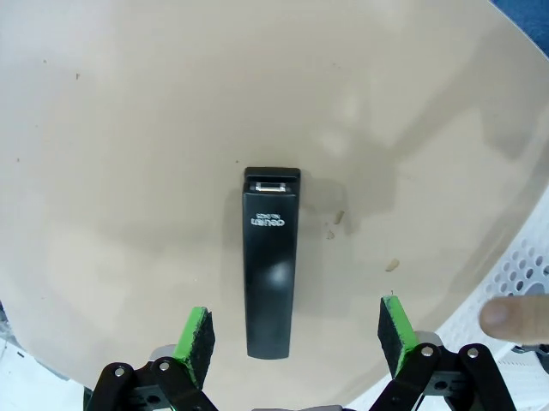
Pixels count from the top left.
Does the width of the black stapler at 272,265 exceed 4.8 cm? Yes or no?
no
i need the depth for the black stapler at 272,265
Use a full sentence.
Looking through the camera, the black stapler at 272,265 is about 6.4 in away.
